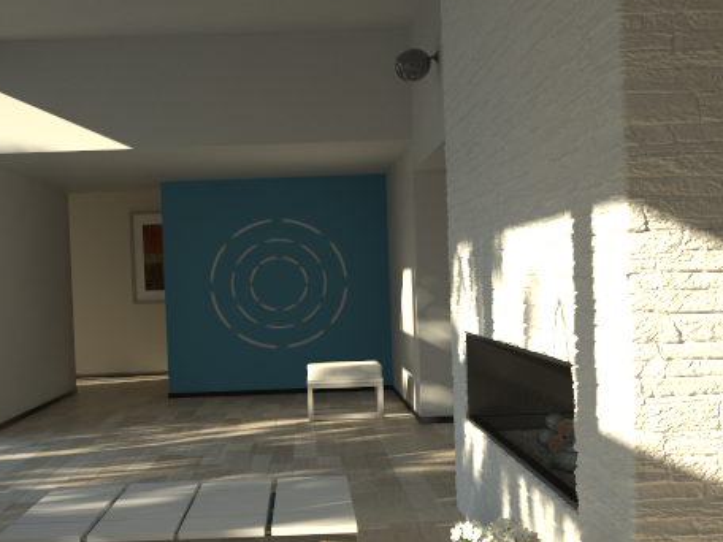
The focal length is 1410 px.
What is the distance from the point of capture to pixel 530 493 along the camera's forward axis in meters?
4.56

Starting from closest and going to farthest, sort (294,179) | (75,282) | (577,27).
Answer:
(577,27), (294,179), (75,282)

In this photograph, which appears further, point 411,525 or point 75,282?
point 75,282

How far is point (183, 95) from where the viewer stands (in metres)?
10.8

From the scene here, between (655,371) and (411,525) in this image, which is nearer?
(655,371)

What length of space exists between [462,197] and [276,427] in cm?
513

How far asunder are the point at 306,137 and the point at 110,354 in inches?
313

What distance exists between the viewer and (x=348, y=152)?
1183 cm

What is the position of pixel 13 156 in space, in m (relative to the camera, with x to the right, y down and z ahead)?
(-2.73, -0.90, 11.00)

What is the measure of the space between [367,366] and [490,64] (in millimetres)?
6354

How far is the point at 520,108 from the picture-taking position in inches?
180

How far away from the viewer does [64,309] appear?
1489 centimetres

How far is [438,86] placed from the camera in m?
8.76

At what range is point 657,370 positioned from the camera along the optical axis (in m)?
3.16

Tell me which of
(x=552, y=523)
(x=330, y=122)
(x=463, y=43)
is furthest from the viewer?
(x=330, y=122)

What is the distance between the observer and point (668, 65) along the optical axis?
10.4ft

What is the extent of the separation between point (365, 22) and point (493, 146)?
18.4 ft

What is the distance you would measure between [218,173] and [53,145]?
288cm

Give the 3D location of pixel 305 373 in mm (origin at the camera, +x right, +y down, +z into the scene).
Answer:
(-574, 1042, 14262)

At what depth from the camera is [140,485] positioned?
5801 millimetres

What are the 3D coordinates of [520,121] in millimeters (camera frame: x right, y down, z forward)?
(511, -480, 4559)

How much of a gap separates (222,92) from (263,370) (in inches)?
164

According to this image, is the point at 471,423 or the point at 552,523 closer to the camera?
the point at 552,523
